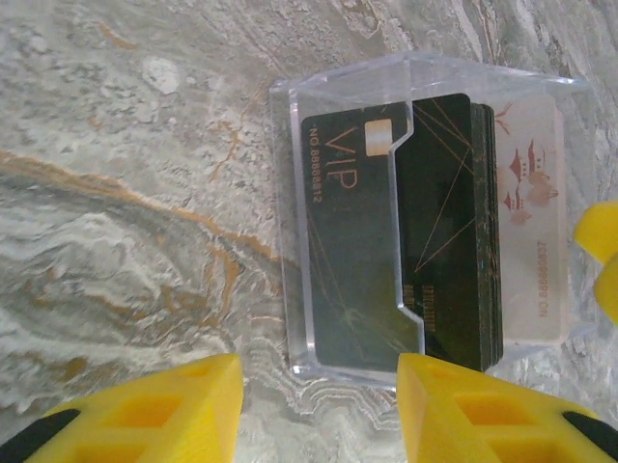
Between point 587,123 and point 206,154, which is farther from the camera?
point 587,123

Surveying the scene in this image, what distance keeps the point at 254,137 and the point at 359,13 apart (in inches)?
3.10

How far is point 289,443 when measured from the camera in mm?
139

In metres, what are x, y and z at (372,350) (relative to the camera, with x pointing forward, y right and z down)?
(0.126, 0.019, 0.039)

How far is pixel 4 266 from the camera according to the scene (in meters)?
0.088

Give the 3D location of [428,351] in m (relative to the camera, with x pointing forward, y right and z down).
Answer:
(0.117, 0.036, 0.037)

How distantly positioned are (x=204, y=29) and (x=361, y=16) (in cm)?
7.5

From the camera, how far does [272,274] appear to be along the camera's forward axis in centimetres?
13.4

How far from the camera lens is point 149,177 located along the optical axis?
0.108m

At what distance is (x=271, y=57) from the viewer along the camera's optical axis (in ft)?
0.437

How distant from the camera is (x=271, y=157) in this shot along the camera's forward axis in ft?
0.439

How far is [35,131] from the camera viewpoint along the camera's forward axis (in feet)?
0.301

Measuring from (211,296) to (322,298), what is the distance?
38mm

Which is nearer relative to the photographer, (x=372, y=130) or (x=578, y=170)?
(x=372, y=130)

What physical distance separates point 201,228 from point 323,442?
98 millimetres

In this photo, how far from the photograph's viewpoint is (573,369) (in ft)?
1.049

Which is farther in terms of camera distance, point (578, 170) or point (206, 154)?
point (578, 170)
